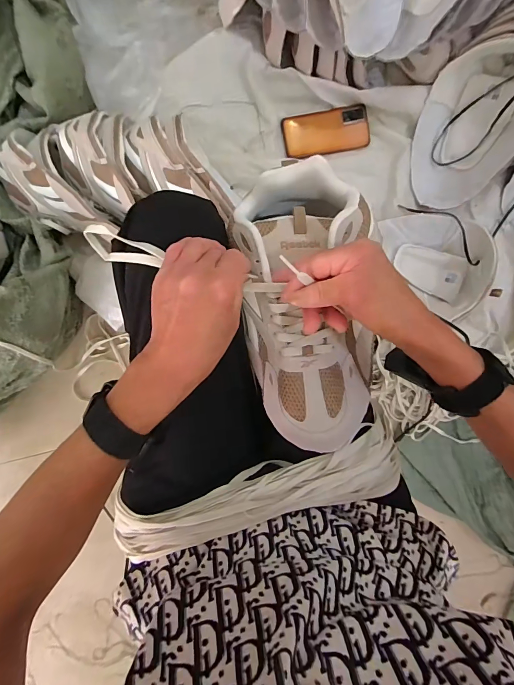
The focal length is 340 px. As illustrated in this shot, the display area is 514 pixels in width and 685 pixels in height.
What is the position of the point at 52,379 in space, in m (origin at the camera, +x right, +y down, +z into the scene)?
(-0.423, 0.077, 0.710)

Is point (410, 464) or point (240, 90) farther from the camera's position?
point (410, 464)

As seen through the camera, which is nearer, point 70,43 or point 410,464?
point 70,43

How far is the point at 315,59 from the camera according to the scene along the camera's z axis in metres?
0.605

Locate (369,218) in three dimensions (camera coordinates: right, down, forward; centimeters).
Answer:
(10.5, -11.6, 32.0)

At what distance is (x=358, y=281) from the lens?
244 millimetres

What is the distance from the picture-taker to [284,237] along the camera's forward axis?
312 mm

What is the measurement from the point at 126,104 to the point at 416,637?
78.6 centimetres

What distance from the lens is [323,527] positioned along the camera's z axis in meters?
0.342

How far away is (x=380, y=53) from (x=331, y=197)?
16.41 inches

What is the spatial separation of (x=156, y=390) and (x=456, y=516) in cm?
77.2

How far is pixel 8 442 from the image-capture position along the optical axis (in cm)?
75.1

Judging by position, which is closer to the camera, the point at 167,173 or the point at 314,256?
the point at 314,256

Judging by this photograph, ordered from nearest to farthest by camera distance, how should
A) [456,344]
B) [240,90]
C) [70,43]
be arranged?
1. [456,344]
2. [70,43]
3. [240,90]

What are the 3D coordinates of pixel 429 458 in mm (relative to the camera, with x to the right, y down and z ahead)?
(367, 247, 729)

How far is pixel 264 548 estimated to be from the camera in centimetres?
32.1

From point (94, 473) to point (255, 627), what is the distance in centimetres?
15.1

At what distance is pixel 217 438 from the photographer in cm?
38.6

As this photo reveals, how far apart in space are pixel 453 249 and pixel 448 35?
13.57 inches

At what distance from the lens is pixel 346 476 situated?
1.123 feet

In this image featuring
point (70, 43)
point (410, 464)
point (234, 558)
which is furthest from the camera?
point (410, 464)

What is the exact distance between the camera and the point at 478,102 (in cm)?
60.9

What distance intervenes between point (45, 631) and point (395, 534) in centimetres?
81.7
